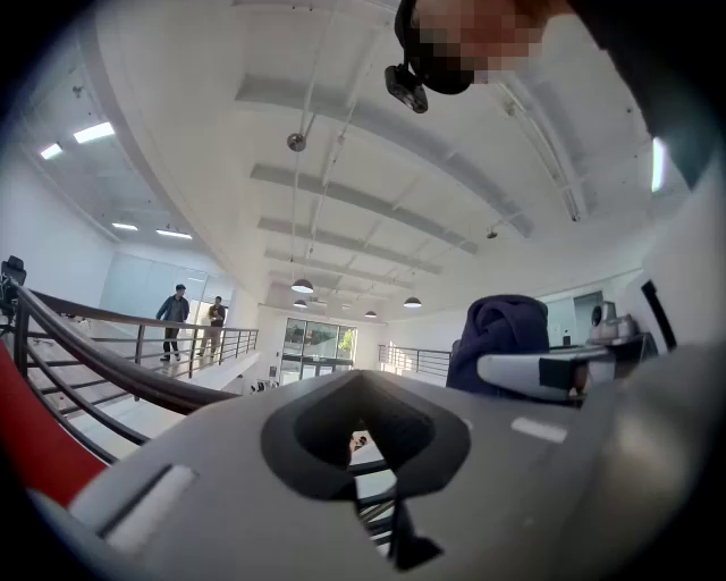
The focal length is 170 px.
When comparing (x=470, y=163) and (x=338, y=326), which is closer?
(x=470, y=163)

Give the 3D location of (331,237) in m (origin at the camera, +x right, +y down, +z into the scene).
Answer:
(-0.743, -1.347, 4.253)

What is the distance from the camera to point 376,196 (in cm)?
298.4

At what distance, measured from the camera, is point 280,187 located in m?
2.78

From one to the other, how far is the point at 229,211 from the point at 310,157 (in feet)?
5.26

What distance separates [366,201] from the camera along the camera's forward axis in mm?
3046

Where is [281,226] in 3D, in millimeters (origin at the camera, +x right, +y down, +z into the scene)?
(-1936, -1572, 3864)

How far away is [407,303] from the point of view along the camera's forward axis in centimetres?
459.7

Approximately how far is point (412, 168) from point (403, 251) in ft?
8.37

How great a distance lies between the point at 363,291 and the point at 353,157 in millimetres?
5135

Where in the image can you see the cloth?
(505, 335)

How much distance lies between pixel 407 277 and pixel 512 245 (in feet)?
11.26

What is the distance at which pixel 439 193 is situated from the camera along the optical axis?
2688 mm

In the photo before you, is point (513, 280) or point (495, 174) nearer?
point (495, 174)

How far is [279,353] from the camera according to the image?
6.15 meters

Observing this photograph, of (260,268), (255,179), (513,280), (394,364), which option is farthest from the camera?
(394,364)

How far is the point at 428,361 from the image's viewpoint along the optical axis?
5196 mm

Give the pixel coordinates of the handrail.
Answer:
(115, 364)

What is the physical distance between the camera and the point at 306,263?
17.209 ft
